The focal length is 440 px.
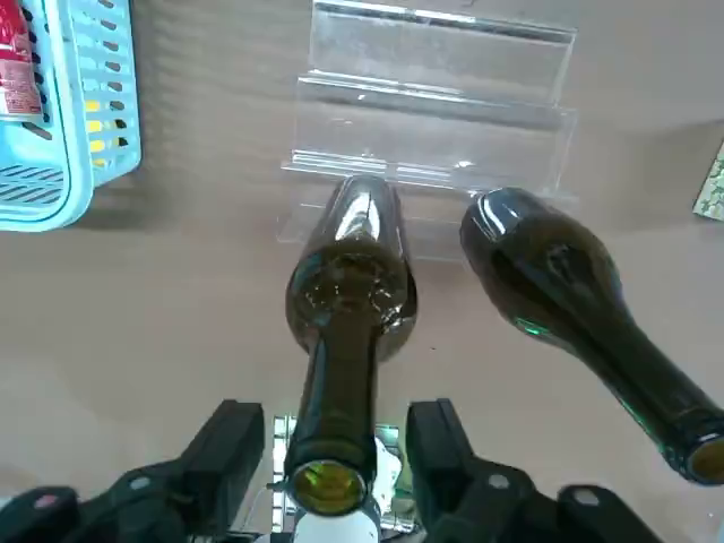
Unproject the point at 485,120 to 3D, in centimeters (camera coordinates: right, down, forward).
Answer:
(14.6, -18.9, 52.8)

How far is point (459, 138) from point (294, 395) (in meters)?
0.441

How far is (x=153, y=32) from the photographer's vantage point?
49.9 centimetres

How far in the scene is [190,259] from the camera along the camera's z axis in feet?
1.962

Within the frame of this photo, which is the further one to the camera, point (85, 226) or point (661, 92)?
point (85, 226)

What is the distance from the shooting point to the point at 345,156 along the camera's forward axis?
546 mm

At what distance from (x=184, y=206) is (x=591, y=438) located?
0.705 metres

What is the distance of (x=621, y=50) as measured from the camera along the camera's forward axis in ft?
1.633

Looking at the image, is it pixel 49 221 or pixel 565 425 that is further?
pixel 565 425

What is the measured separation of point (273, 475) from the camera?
0.731m

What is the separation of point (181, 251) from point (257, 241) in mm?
107

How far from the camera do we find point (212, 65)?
0.511m

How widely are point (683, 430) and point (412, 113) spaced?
0.449m

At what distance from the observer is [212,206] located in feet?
1.873

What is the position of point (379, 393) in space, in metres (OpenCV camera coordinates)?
(0.021, 0.179, 0.670)

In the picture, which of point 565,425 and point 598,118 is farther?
point 565,425

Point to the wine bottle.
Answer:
[352,289]

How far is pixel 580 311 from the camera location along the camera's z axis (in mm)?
240
